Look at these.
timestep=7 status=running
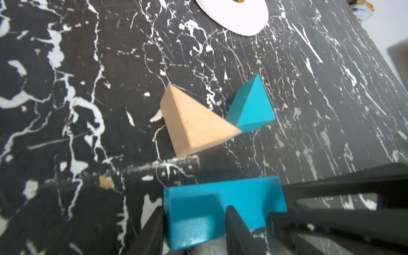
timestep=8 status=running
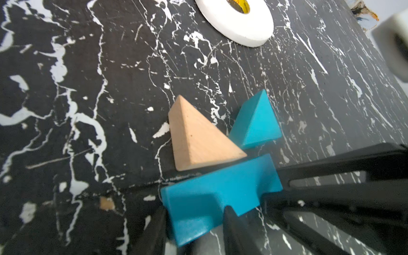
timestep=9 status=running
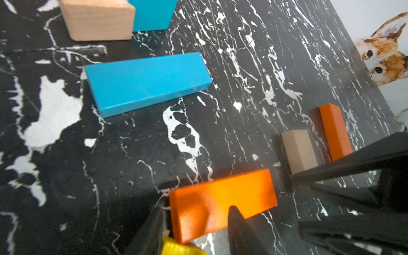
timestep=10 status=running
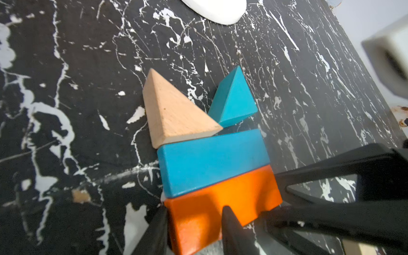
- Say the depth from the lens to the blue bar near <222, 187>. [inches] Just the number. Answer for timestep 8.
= 3.8
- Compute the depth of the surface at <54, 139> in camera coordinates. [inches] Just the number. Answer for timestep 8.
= 3.4
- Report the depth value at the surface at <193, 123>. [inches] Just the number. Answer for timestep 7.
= 3.8
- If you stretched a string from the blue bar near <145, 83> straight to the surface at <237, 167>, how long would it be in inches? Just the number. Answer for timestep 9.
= 4.0
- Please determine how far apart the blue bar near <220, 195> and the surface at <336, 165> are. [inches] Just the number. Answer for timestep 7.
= 7.0
